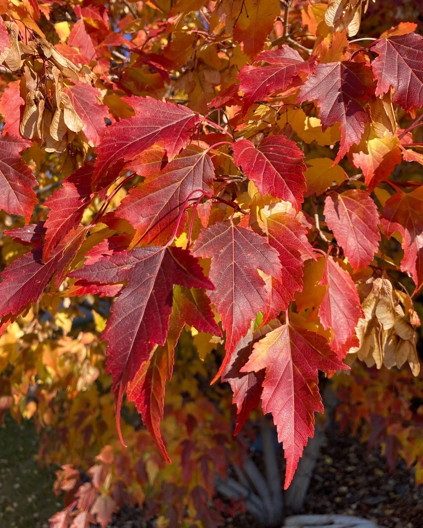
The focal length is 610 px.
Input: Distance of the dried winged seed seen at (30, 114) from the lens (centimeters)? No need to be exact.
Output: Approx. 29 cm.
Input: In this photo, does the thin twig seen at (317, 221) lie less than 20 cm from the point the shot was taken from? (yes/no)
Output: No.
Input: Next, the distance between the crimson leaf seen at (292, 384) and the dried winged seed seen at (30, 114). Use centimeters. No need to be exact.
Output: Approx. 17 cm.
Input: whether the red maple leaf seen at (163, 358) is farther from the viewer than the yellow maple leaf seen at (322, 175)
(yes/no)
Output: No.
